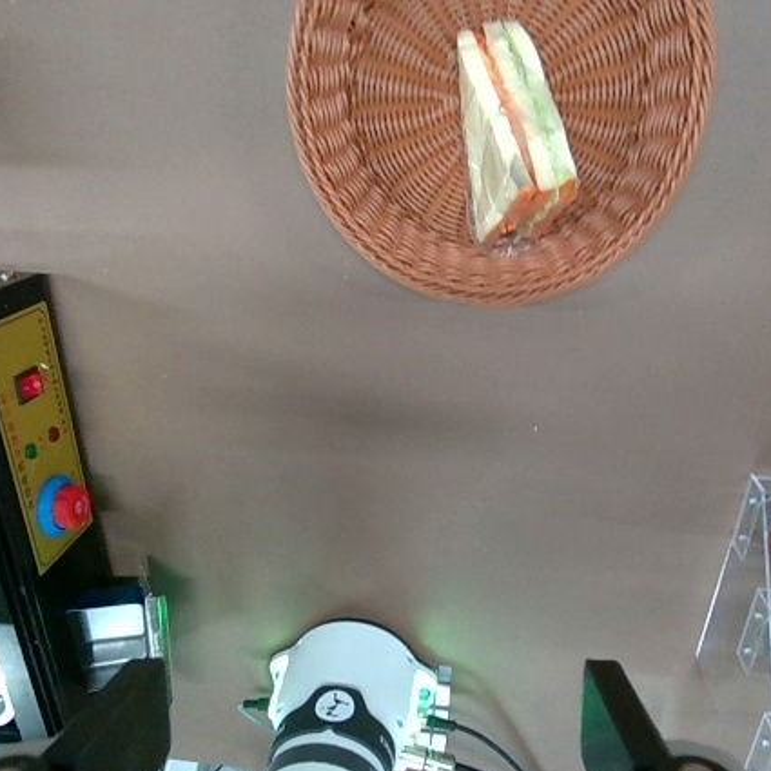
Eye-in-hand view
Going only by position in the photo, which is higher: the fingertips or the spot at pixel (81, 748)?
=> the fingertips
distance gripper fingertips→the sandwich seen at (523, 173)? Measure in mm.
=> 358 millimetres
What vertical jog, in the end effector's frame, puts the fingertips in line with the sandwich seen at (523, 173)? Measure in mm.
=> 173 millimetres up
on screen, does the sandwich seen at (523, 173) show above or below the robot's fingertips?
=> above
